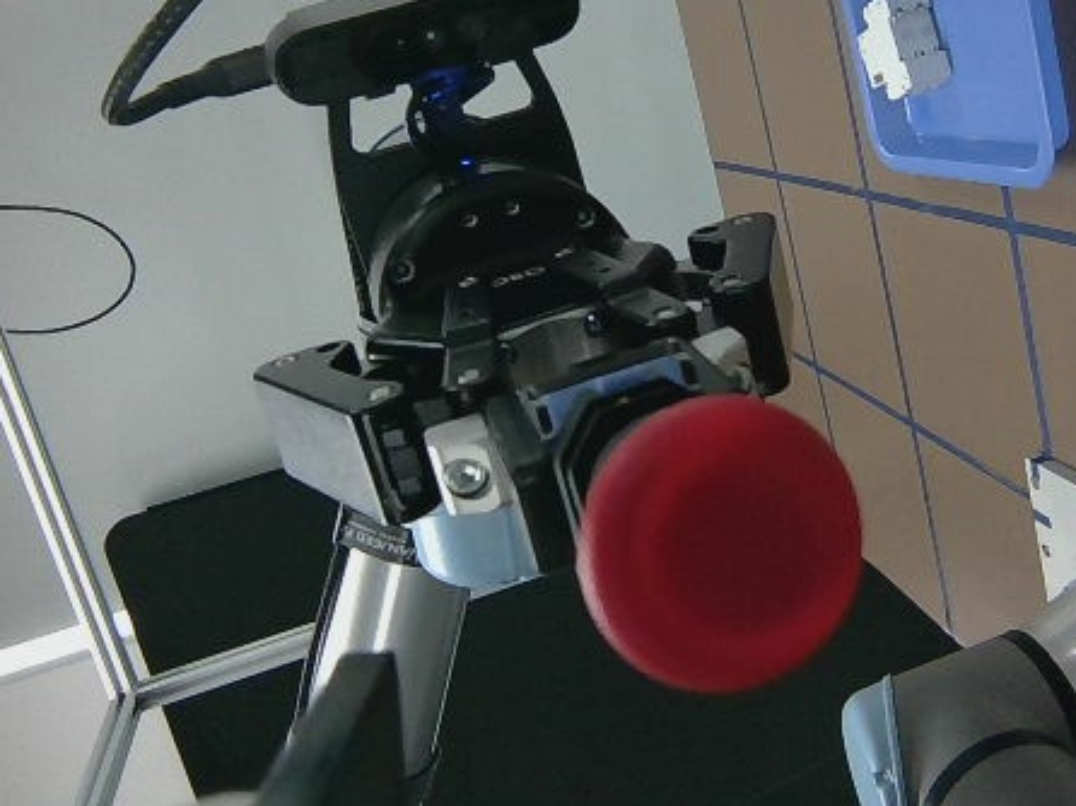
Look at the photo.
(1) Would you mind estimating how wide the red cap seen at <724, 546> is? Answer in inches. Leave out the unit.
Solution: 1.5
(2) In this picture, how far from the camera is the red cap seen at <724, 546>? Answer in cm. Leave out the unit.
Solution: 14.2
